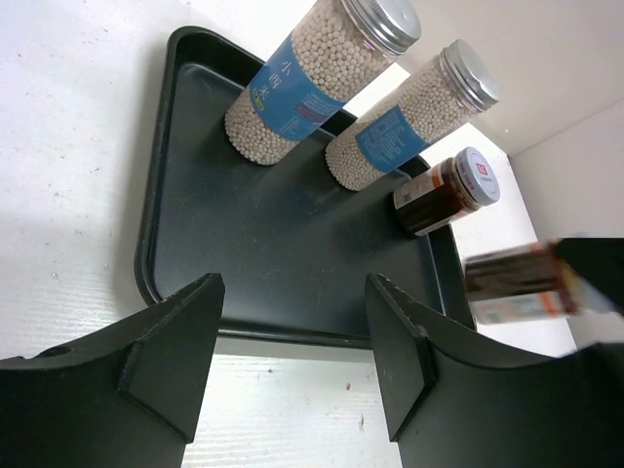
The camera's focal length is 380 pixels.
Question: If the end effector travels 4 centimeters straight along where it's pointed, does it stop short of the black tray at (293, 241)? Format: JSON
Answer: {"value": true}

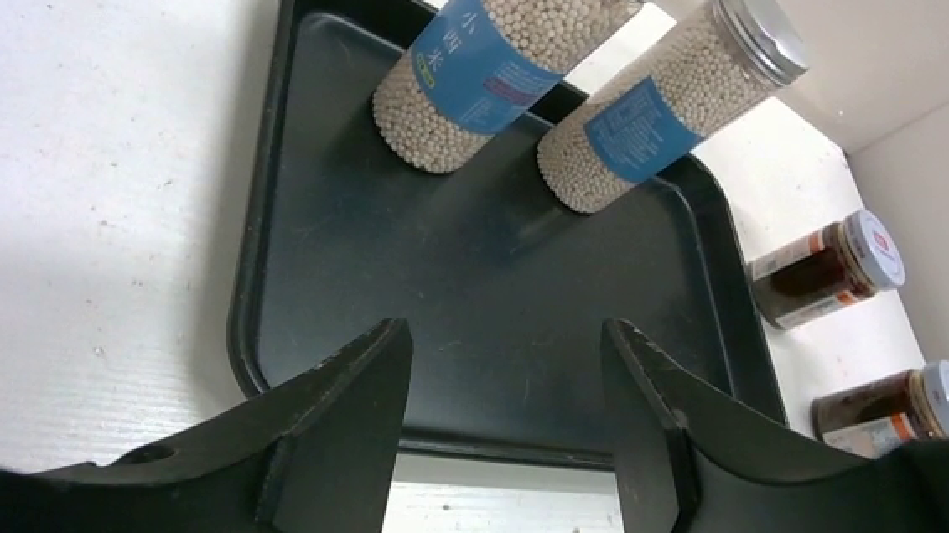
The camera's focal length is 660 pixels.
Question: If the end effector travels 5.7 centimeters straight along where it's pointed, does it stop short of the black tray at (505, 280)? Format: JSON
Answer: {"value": true}

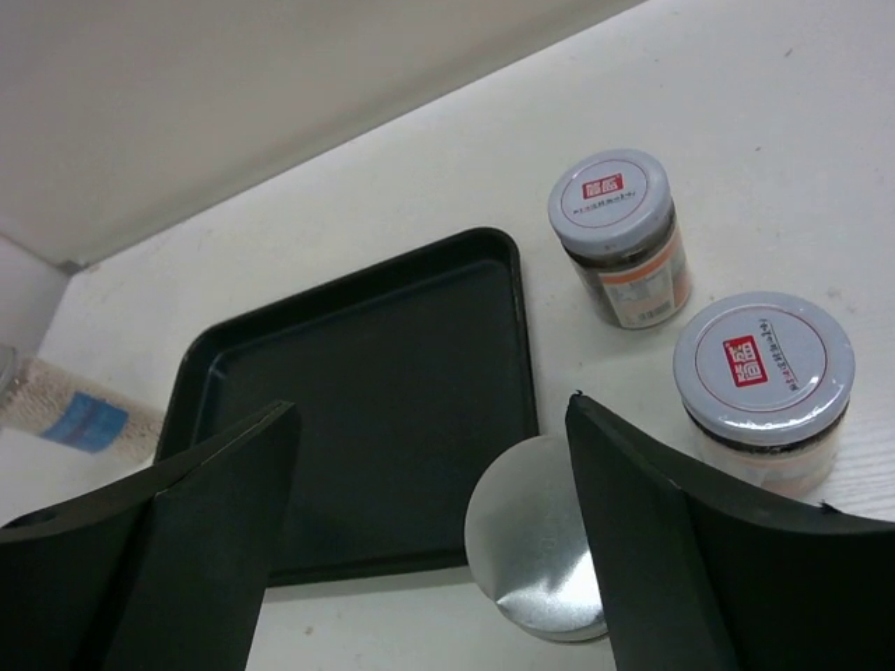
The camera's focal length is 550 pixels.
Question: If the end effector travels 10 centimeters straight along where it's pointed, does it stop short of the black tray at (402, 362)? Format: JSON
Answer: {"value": true}

